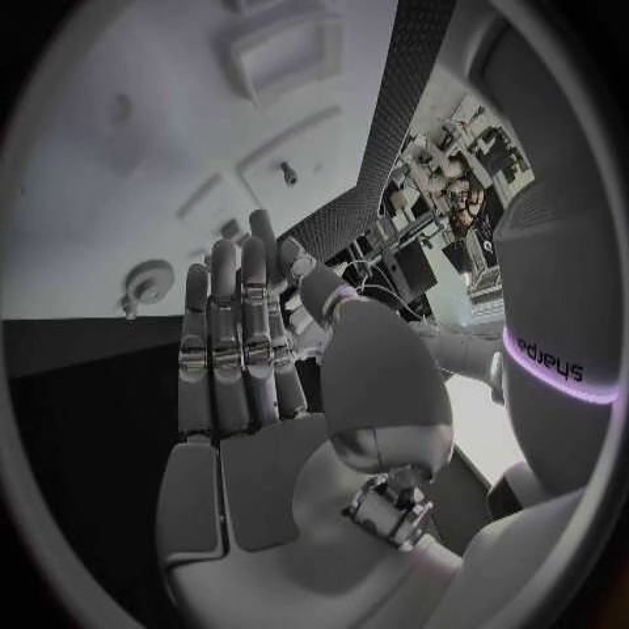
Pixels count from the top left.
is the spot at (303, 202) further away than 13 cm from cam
Yes.
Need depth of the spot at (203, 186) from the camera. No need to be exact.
Approx. 12 cm.
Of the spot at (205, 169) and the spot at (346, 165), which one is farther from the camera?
The spot at (346, 165).
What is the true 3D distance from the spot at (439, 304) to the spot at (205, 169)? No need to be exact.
Approx. 397 cm.
